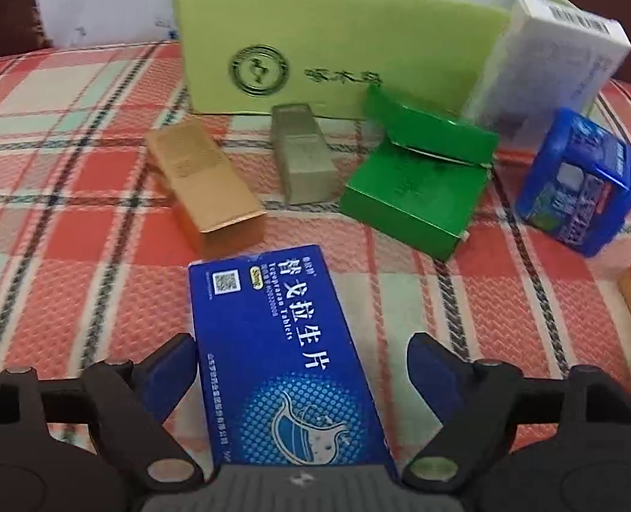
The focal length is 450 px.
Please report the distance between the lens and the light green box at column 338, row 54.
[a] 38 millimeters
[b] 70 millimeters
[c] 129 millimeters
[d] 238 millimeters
d
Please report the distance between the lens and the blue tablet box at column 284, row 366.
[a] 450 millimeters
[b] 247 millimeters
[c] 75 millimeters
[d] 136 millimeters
d
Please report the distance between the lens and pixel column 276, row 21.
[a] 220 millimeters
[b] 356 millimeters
a
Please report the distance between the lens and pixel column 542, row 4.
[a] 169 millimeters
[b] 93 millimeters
a
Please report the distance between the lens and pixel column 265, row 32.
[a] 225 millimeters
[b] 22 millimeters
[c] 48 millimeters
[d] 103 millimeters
a
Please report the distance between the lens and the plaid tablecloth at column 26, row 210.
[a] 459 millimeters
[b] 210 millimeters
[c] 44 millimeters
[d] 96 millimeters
b
